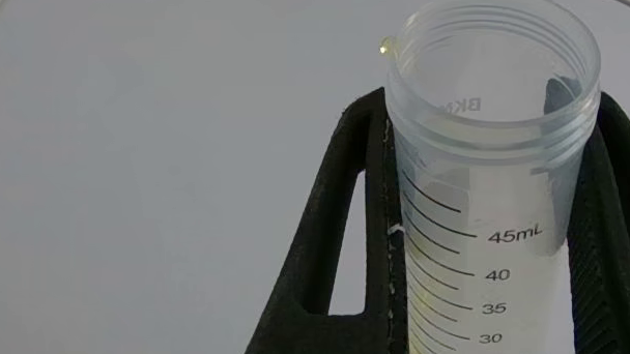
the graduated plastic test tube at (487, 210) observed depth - 15 cm
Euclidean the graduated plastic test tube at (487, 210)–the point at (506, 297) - 3 cm
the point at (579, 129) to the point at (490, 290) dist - 5 cm
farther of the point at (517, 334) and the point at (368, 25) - the point at (368, 25)
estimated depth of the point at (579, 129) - 14 cm
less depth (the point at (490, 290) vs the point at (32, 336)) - the point at (490, 290)
